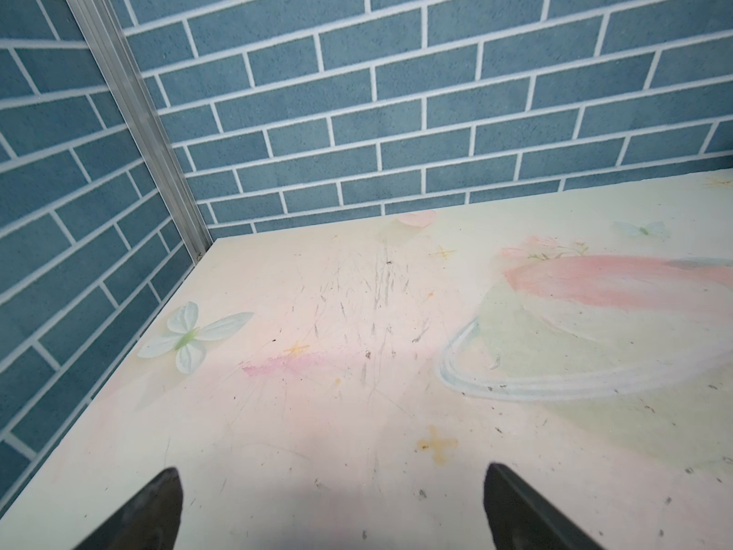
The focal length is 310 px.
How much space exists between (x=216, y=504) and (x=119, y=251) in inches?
13.04

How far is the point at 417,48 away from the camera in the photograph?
0.39 meters

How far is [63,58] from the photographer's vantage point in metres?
0.33

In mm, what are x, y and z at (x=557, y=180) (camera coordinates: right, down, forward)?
(259, -119, 471)

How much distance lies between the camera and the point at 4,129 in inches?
10.17

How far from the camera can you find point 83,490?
0.595ft

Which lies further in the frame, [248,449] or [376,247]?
[376,247]

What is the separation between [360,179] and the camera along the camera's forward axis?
46.9 centimetres

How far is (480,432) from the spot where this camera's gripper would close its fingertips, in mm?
134

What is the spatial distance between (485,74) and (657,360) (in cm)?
33.1

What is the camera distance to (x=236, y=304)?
0.34m

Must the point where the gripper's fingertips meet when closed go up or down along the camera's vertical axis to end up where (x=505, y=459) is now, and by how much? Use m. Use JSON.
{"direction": "down", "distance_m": 0.040}

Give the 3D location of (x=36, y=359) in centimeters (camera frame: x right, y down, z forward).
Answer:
(-31.4, 7.3, 25.3)

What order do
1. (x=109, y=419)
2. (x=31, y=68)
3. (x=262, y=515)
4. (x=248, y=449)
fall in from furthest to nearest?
1. (x=31, y=68)
2. (x=109, y=419)
3. (x=248, y=449)
4. (x=262, y=515)

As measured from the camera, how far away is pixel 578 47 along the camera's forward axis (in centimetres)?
39.4

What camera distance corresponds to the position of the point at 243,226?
1.658 ft

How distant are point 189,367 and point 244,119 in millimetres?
321

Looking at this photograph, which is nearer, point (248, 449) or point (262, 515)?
point (262, 515)

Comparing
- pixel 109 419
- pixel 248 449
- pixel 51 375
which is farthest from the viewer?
pixel 51 375

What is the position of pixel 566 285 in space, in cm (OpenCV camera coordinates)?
(17.5, 1.1, 29.7)

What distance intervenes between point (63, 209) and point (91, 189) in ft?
0.14

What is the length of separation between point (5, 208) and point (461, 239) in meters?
0.46

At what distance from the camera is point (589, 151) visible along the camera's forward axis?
45.1 centimetres

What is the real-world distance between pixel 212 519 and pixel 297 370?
10.9 centimetres

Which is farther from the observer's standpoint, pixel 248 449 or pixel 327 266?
pixel 327 266

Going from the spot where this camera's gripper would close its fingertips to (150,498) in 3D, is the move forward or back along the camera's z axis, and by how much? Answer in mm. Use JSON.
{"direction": "back", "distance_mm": 21}

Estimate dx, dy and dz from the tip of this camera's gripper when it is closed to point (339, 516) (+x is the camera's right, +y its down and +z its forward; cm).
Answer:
(-0.3, 6.5, 7.0)
